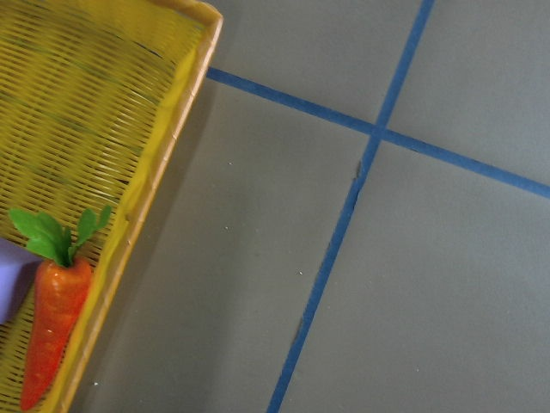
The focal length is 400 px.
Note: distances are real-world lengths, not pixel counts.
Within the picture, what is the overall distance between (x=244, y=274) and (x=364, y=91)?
19.1 cm

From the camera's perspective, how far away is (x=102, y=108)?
13.56 inches

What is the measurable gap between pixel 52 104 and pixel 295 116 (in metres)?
0.211

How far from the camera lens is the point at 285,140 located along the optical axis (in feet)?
1.138

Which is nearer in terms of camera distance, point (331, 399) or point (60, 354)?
point (60, 354)

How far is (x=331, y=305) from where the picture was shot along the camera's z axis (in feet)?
1.163

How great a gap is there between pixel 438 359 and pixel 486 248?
10.7cm

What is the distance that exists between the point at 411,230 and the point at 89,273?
0.275 meters

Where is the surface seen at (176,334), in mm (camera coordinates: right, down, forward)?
(-89, 116, 357)

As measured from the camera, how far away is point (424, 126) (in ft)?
1.132

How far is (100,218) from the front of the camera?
0.327m

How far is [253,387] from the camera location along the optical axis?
1.176 feet

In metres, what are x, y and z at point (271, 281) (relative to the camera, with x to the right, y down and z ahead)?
(-0.004, 0.068, 0.354)

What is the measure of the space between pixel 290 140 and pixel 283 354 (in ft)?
0.627

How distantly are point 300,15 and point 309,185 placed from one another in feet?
0.479

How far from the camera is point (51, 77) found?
343 millimetres

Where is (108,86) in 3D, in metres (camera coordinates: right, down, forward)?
(-0.145, -0.103, 0.343)

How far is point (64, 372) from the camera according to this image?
314 millimetres

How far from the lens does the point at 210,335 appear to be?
1.170 feet
